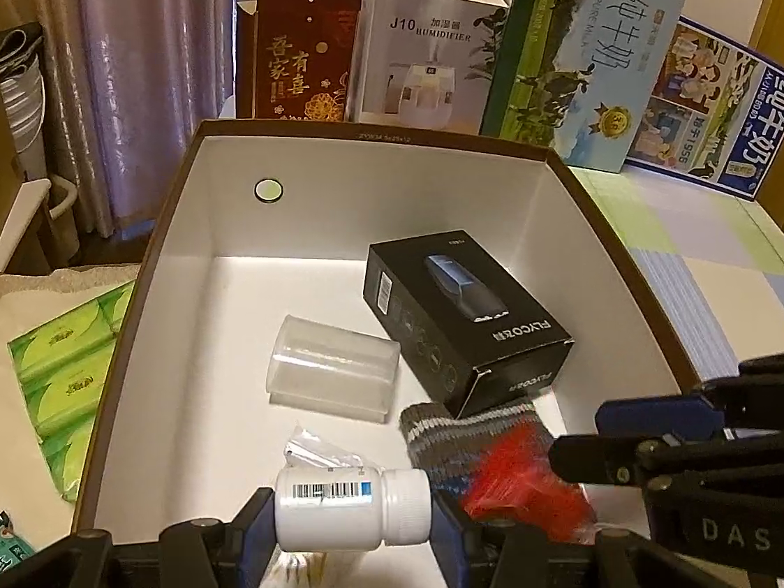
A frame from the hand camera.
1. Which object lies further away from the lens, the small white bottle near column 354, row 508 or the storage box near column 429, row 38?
Of the two, the small white bottle near column 354, row 508 and the storage box near column 429, row 38, the farther is the storage box.
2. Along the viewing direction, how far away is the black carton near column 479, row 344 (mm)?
The depth of the black carton near column 479, row 344 is 277 mm.
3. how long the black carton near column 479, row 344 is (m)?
The object referred to as the black carton near column 479, row 344 is roughly 0.137 m long.
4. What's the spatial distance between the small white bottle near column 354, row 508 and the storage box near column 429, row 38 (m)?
In the real scene, the small white bottle near column 354, row 508 and the storage box near column 429, row 38 are separated by 0.457 m, point to point.
